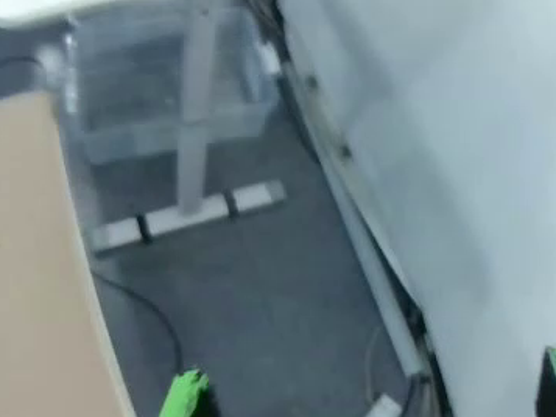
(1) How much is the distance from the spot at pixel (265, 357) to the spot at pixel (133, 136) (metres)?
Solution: 0.58
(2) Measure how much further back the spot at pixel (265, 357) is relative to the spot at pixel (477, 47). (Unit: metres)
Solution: 0.27
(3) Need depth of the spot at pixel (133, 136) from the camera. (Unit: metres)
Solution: 1.26
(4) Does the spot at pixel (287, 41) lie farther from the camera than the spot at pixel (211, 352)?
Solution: Yes
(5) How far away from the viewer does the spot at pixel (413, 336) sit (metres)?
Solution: 1.22
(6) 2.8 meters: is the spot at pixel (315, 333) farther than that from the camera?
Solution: No
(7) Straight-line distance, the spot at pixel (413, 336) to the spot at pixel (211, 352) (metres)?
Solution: 0.45
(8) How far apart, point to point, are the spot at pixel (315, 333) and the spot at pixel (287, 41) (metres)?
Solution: 0.89
